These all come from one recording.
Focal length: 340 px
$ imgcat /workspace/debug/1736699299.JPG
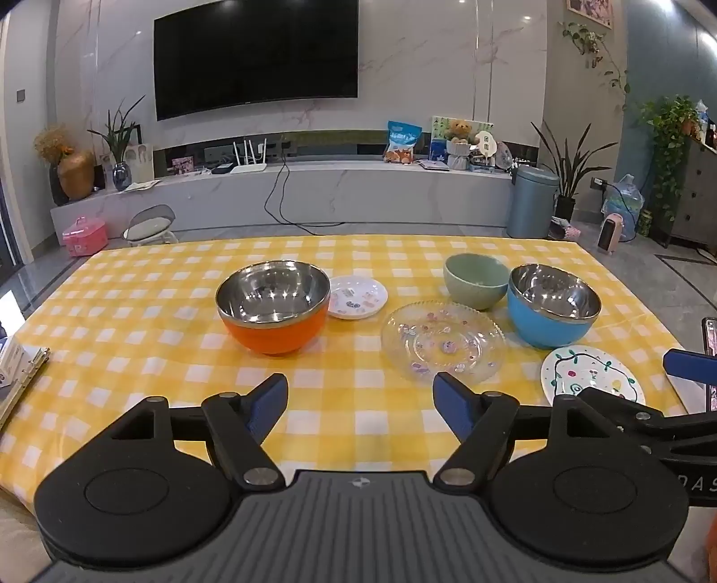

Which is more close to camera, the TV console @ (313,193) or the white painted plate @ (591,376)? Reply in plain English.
The white painted plate is nearer.
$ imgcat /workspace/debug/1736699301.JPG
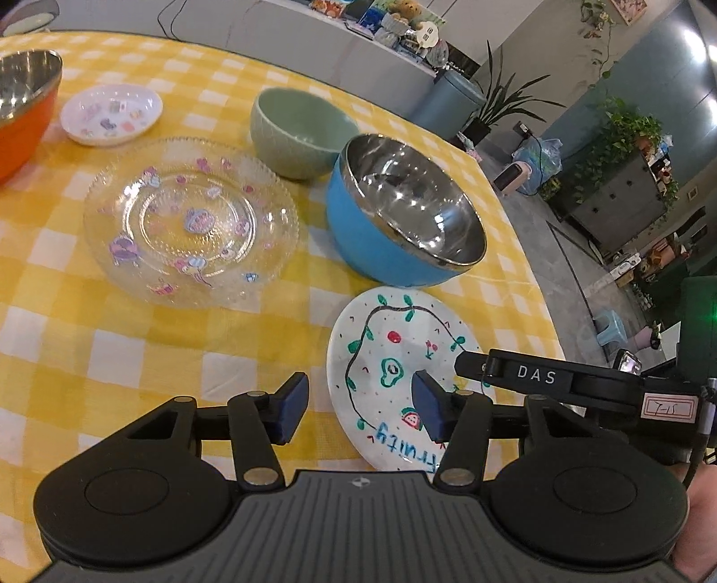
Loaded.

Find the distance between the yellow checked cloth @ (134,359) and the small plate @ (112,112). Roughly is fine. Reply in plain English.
23 cm
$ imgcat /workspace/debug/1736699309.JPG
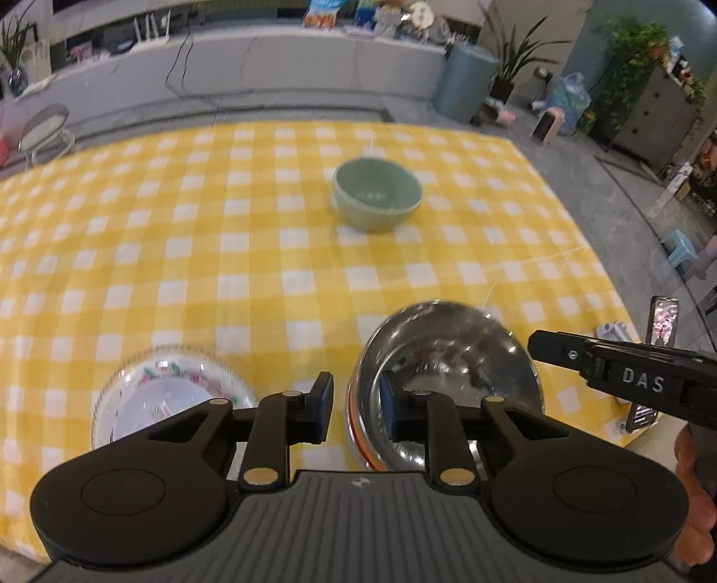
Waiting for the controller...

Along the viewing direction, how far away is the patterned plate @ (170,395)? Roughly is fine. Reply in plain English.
Its depth is about 22 cm.
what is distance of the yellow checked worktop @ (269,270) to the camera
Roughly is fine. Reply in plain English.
Close to 32 cm.
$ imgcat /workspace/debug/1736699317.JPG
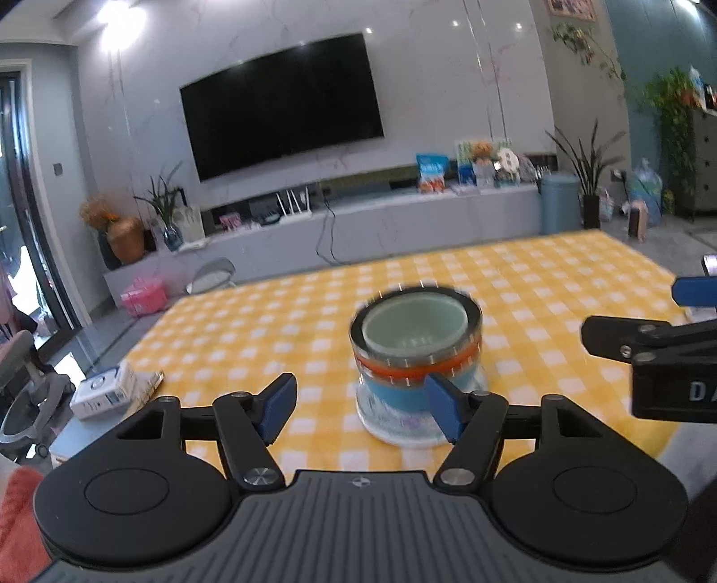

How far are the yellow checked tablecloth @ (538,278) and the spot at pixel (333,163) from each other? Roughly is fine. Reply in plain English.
About 167 cm apart.
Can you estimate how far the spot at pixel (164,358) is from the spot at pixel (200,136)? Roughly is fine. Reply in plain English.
179 cm
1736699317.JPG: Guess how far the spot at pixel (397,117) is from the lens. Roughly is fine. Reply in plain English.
About 178 cm.
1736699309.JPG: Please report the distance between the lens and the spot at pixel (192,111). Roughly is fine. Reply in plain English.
About 119 cm.
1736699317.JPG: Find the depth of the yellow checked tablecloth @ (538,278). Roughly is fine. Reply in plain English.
I'd say 56 cm.
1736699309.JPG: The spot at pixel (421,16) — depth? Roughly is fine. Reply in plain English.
About 124 cm from the camera.
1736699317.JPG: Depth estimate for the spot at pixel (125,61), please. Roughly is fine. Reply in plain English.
154 cm or so.
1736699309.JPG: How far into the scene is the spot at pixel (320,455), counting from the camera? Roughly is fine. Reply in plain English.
Its depth is about 24 cm.
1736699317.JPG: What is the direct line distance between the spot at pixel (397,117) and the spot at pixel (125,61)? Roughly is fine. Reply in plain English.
Roughly 209 cm.
